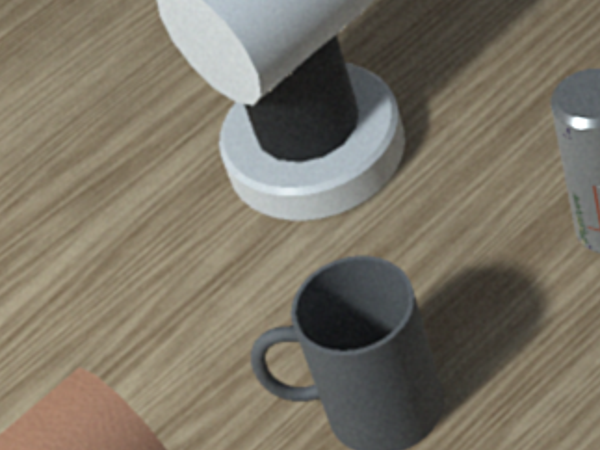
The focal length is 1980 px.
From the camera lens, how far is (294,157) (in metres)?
1.422

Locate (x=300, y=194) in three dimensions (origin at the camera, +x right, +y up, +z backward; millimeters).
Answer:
(0, 22, -1410)

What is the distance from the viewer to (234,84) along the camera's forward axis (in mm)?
1350

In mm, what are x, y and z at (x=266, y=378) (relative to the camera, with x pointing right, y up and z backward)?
(-22, -99, -1281)

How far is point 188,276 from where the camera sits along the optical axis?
142.6 cm

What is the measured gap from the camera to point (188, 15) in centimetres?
133.1

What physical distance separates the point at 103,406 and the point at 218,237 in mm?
696

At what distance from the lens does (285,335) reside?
1.249 metres

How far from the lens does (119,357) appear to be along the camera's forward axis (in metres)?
1.390

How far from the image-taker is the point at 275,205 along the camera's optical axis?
56.15 inches

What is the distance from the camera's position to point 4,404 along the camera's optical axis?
1387 mm

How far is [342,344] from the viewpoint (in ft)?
4.298

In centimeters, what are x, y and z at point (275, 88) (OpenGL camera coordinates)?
(-1.7, 9.4, -136.9)
